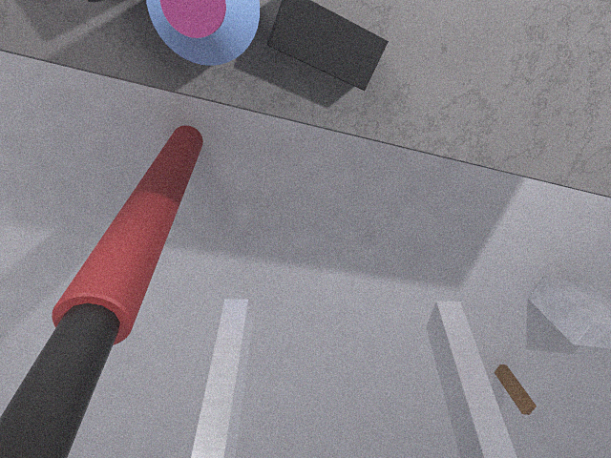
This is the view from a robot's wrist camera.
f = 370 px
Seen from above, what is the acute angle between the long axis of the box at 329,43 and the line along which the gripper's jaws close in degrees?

~24°

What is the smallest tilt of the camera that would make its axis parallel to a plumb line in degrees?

~31°

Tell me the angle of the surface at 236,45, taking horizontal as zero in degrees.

~59°

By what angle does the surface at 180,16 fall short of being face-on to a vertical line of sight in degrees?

~0°

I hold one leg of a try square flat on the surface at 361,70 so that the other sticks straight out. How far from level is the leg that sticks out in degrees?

~90°

